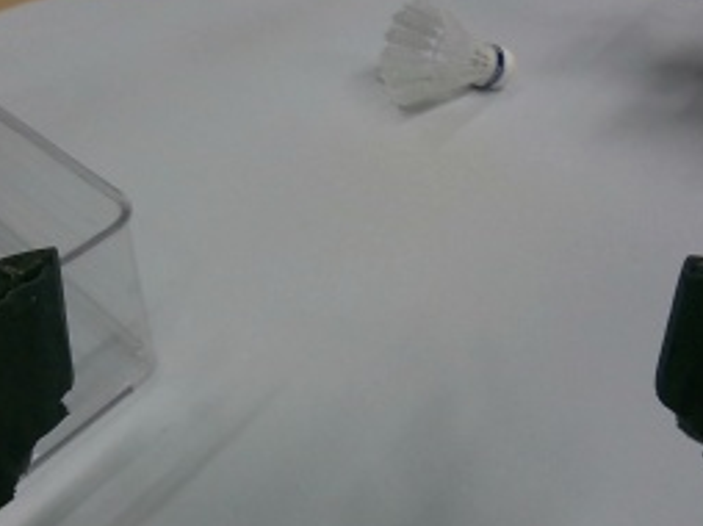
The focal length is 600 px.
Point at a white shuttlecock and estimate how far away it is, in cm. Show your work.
Position in the image: (438, 62)
Opposite edges: (411, 107), (463, 28)
Span in pixels = √((463 - 411)² + (107 - 28)²) = 95 px
Actual span ≈ 5.4 cm
Depth = focal length × actual span / span in pixels = 600 × 5.4 / 95 = 34.1 cm
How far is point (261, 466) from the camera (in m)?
0.201
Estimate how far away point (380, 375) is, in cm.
22.9
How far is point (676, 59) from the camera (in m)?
0.431
